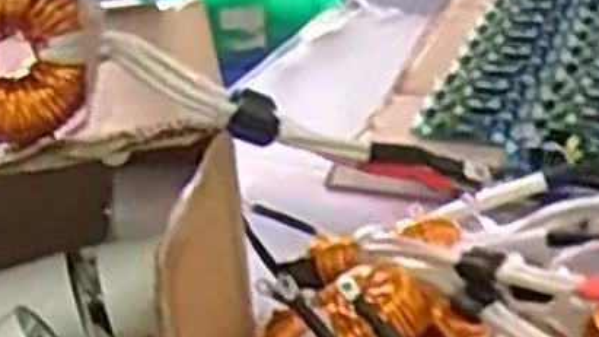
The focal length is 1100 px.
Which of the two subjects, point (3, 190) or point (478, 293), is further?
point (3, 190)

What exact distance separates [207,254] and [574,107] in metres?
0.70

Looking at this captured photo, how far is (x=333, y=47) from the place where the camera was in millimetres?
1658

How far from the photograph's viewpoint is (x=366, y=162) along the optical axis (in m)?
0.70

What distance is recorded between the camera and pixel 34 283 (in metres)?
0.79

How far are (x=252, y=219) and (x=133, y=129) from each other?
0.21 metres

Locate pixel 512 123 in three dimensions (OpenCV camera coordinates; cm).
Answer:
(23.2, -5.2, 127.3)

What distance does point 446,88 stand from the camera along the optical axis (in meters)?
1.35

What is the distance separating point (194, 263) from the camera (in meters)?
0.69

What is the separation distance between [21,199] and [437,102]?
614 millimetres

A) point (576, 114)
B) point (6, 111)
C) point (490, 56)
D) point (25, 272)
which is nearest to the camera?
point (6, 111)

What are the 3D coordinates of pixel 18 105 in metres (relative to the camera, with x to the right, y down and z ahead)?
(-0.177, -0.039, 0.681)

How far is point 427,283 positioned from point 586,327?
154 mm

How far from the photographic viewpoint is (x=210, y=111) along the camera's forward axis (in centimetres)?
69.8

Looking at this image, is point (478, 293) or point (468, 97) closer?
point (478, 293)

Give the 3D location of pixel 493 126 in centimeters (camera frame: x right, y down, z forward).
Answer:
(21.0, -4.8, 126.6)

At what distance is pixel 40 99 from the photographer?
2.244 feet

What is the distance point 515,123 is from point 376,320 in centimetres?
62.3

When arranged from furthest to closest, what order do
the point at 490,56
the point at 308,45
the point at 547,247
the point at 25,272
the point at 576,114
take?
the point at 308,45, the point at 490,56, the point at 576,114, the point at 547,247, the point at 25,272

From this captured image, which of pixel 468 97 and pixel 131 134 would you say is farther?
pixel 468 97

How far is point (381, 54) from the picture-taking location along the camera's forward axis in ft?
5.41

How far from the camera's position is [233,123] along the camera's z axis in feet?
2.29

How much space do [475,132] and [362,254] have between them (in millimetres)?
498
